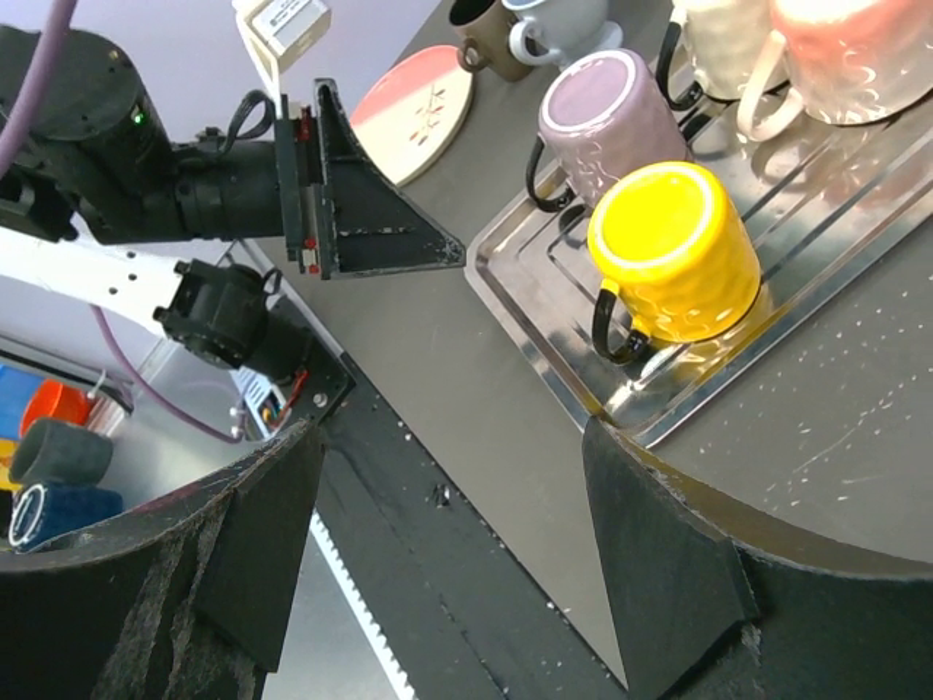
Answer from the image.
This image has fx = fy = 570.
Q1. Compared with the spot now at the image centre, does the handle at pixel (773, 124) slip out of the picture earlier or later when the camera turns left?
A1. earlier

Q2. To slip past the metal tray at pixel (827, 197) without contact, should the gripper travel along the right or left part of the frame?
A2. left

